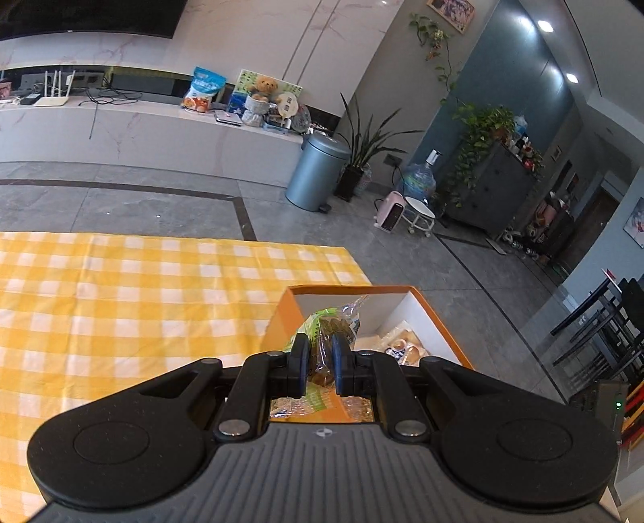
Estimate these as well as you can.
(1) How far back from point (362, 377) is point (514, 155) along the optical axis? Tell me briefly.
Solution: 83.0 in.
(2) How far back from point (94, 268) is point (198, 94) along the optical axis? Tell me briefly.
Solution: 38.1 in.
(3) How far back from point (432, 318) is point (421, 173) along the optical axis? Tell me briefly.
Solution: 68.0 in.
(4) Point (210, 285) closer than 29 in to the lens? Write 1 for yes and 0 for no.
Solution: 1
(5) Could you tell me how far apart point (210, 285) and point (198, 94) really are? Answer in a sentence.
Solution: I get 54.7 in.
